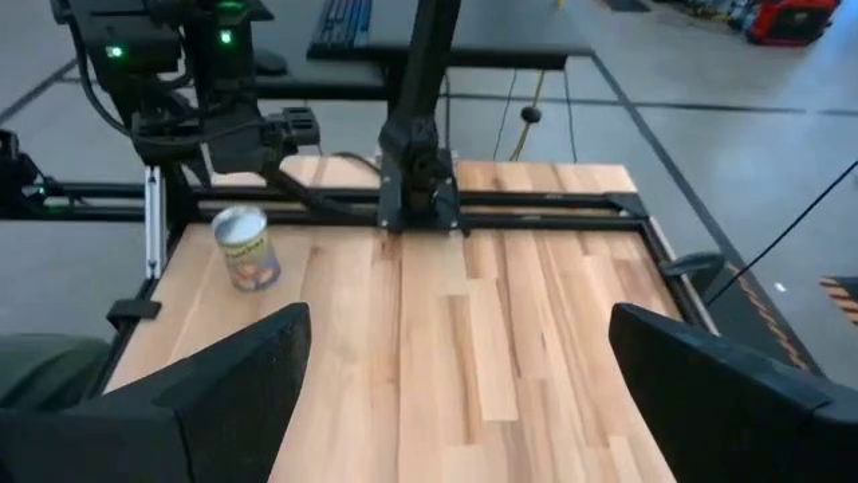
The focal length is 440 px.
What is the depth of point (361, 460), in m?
0.46
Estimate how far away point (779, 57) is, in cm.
360.6
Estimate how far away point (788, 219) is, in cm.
213.9
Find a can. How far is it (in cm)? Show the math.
Location: (239, 223)
Edges: (234, 207), (259, 291)
Span in pixels = √((259 - 234)² + (291 - 207)²) = 88 px
Actual span ≈ 11.7 cm
Depth = focal length × actual span / span in pixels = 440 × 11.7 / 88 = 58.5 cm
